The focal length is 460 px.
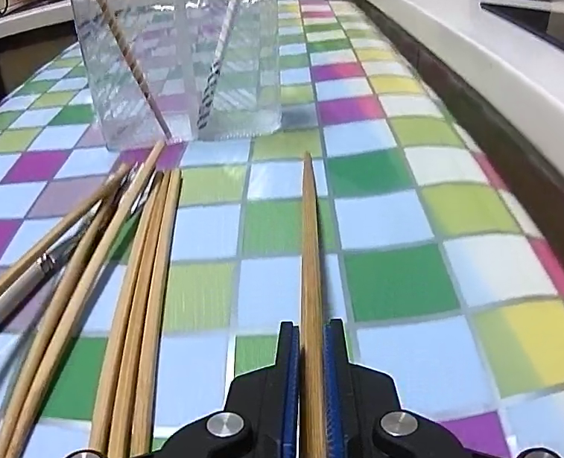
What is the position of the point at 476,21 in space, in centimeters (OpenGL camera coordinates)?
(20.2, 21.9, -41.5)

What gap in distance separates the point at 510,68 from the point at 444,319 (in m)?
0.21

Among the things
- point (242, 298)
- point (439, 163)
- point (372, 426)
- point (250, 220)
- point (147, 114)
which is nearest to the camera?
point (372, 426)

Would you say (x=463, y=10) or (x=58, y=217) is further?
(x=463, y=10)

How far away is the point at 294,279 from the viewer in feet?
0.70

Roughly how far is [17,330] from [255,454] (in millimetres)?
176

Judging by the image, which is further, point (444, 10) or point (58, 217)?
point (444, 10)

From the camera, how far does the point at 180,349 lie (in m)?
0.19

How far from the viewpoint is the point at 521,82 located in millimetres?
273

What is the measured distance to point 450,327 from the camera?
0.592 feet

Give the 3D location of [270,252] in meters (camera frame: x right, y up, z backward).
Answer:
(-0.006, -0.012, -0.230)

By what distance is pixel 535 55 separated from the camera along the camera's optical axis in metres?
0.32

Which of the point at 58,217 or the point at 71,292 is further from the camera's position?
the point at 58,217

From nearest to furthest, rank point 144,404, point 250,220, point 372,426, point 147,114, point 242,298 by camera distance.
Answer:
point 372,426 < point 144,404 < point 242,298 < point 250,220 < point 147,114

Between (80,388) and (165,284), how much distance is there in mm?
67

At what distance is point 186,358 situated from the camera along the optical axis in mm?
182

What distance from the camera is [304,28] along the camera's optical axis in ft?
1.90

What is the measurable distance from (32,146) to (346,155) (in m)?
0.27

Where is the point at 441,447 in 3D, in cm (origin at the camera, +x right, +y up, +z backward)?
(2.6, -3.7, -6.8)

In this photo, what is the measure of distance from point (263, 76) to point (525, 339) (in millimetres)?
244

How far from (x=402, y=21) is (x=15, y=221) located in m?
0.49

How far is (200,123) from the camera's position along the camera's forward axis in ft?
1.09

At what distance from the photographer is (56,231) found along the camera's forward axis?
9.23 inches
